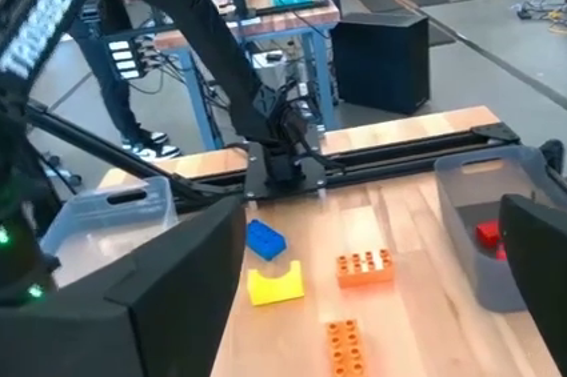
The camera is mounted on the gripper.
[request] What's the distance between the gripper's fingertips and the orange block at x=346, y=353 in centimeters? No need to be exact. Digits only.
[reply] 34
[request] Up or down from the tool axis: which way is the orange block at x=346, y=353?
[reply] down
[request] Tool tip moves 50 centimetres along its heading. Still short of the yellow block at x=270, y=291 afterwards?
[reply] No
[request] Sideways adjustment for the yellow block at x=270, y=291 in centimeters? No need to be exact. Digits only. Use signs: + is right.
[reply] -9
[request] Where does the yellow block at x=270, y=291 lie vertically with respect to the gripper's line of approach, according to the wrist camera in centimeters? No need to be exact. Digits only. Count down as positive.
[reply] 28
